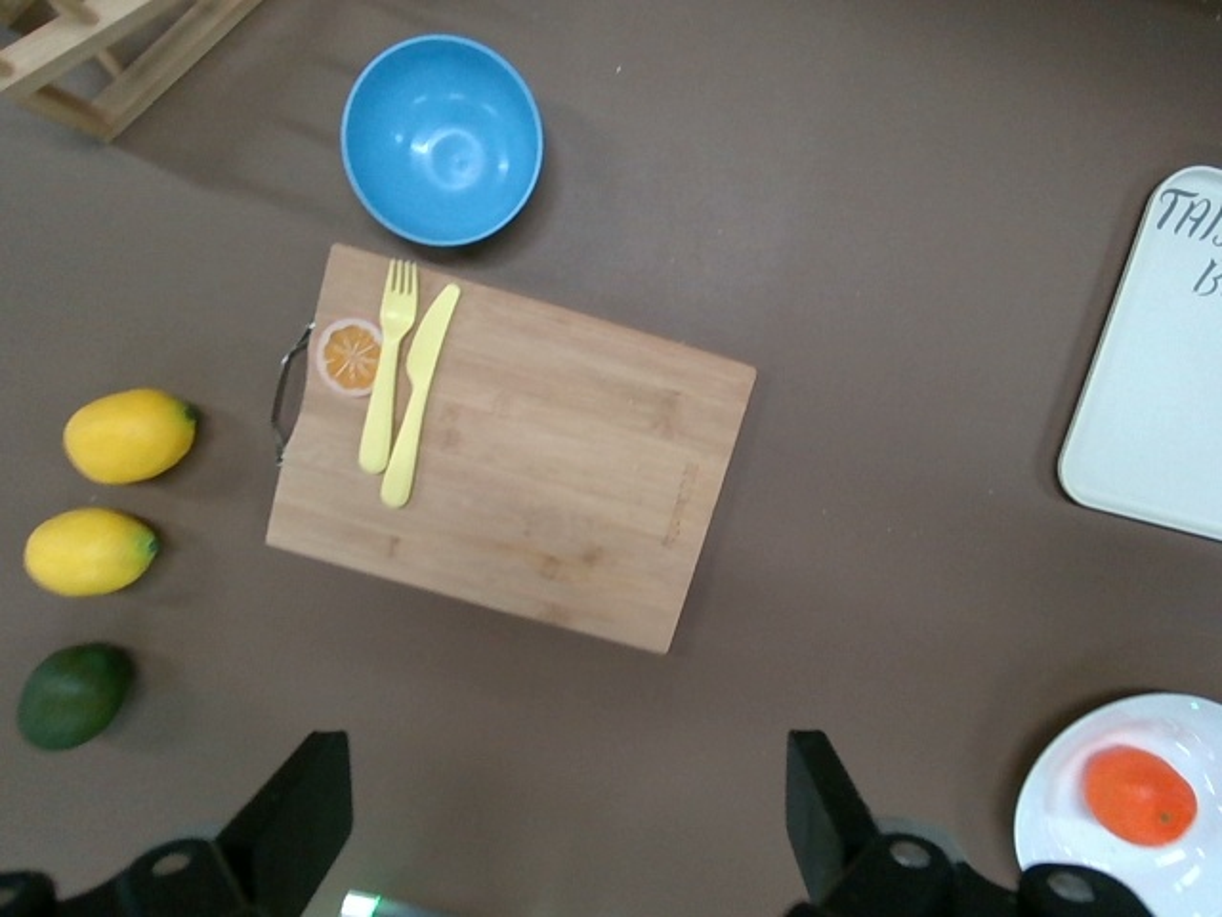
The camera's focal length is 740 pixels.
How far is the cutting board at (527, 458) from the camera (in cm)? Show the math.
Physical span ≈ 32.6 cm
Endpoints: (304, 393), (711, 513)
Span in pixels = √((711 - 304)² + (513 - 393)²) = 424 px
Depth = focal length · physical span / span in pixels = 740 · 32.6 / 424 = 56.9 cm
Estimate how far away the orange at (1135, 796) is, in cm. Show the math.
Physical span ≈ 7.0 cm
Endpoints: (1105, 827), (1167, 765)
Span in pixels = √((1167 - 1105)² + (827 - 765)²) = 88 px
Depth = focal length · physical span / span in pixels = 740 · 7.0 / 88 = 58.9 cm
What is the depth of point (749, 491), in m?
0.589
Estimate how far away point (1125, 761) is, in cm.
59.9
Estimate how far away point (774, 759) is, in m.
0.623
